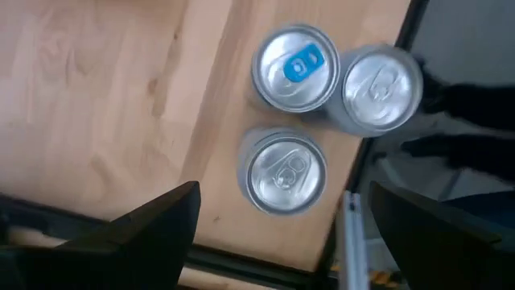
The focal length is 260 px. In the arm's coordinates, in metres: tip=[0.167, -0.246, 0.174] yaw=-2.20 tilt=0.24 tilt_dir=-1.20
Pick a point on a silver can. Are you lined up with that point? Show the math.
Silver can: at (286, 171)
Where the gripper would land: (264, 165)
Gap right in the image ≈ 0.014 m
Gap up in the image ≈ -0.004 m
Image right, in the arm's axes = (cos(yaw), sin(yaw)) = (cos(-2.20), sin(-2.20)) = (-0.589, -0.808)
Image up, in the arm's axes = (-sin(yaw), cos(yaw)) = (0.808, -0.589)
Move = gap right * image right + gap up * image up = 0.014 * (-0.589, -0.808) + (-0.004) * (0.808, -0.589) = (-0.011, -0.009) m
Goal = tip + move = (0.167, -0.246) + (-0.011, -0.009) = (0.156, -0.255) m
Distance to move = sqrt((-0.011)^2 + (-0.009)^2) = 0.014 m
Lined up (within 0.02 m)? 0.014 < 0.02, so yes
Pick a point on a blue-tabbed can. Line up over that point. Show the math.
Blue-tabbed can: at (295, 66)
Where the gripper would land: (264, 165)
Gap right in the image ≈ 0.016 m
Gap up in the image ≈ 0.059 m
Image right, in the arm's axes = (cos(yaw), sin(yaw)) = (cos(-2.20), sin(-2.20)) = (-0.589, -0.808)
Image up, in the arm's axes = (-sin(yaw), cos(yaw)) = (0.808, -0.589)
Move = gap right * image right + gap up * image up = 0.016 * (-0.589, -0.808) + 0.059 * (0.808, -0.589) = (0.038, -0.048) m
Goal = tip + move = (0.167, -0.246) + (0.038, -0.048) = (0.205, -0.294) m
Distance to move = sqrt(0.038^2 + (-0.048)^2) = 0.061 m
Lined up before the move (within 0.02 m)? 0.061 >= 0.02, so no
